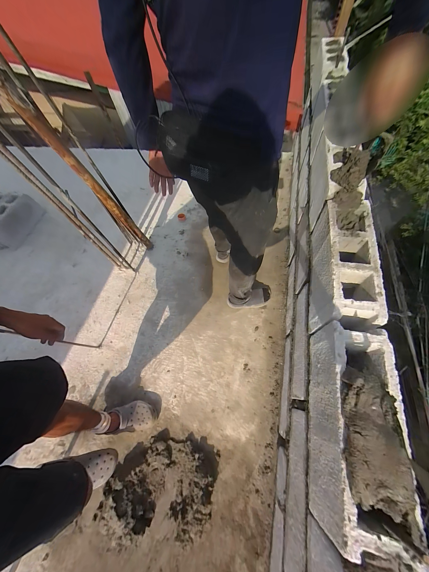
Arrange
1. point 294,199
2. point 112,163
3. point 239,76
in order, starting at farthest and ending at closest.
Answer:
point 112,163, point 294,199, point 239,76

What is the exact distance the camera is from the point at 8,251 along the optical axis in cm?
149.1

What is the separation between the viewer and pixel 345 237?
0.591 metres

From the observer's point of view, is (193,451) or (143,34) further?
(193,451)

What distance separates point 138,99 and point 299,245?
80.7cm

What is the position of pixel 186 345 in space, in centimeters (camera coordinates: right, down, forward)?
(-14.9, 31.7, 110.8)

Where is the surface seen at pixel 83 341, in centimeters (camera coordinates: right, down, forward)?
(-73.5, 31.3, 117.1)

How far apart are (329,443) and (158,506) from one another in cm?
81.9

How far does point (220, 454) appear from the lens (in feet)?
2.905

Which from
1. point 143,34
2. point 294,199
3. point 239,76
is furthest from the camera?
point 294,199

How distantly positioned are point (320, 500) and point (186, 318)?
34.65 inches

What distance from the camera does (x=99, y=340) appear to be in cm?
116.5

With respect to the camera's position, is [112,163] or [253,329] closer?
[253,329]

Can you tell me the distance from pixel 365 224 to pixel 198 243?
3.279 ft

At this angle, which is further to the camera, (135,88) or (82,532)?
(82,532)

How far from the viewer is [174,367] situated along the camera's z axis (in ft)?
3.508

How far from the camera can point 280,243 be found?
133.2cm

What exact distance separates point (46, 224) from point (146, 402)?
1.494 metres

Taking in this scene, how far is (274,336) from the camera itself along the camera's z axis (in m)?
1.079

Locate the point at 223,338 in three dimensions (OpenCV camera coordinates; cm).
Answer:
(4.7, 27.9, 110.1)

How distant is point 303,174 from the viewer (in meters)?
1.142

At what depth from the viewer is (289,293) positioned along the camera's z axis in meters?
1.063

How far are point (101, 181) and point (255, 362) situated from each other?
45.61 inches
